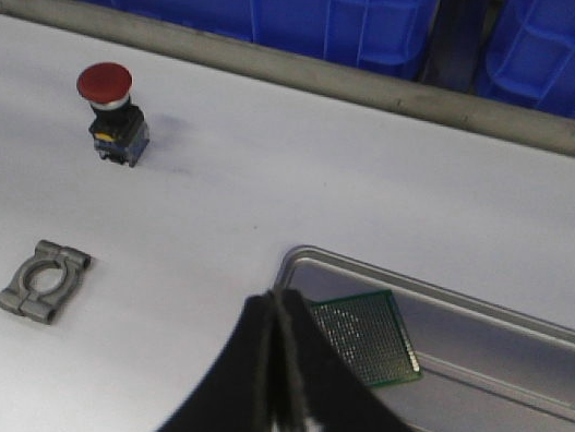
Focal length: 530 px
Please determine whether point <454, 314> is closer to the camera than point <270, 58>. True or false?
true
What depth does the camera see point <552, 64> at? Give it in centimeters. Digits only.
38.0
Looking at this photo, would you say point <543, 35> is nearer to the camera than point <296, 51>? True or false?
true
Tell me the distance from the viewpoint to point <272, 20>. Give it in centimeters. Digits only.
42.4
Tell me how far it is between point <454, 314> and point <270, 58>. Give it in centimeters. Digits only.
25.1
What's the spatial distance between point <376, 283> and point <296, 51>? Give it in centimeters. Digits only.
20.8
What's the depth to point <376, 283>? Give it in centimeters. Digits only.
36.4
